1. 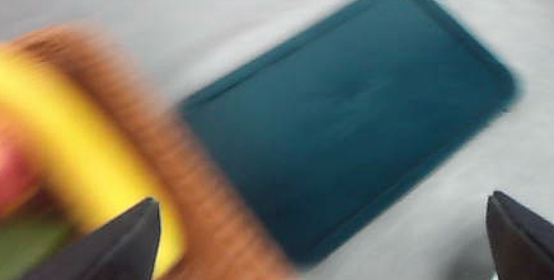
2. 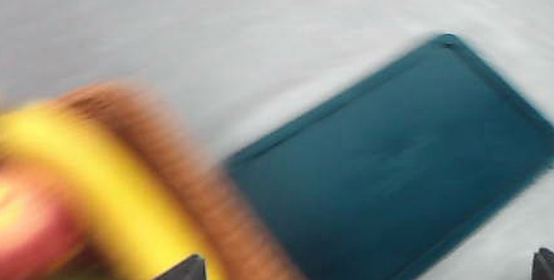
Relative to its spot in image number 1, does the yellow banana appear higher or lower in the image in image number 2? Lower
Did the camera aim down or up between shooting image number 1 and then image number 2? Up
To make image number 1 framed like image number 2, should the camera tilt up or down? Up
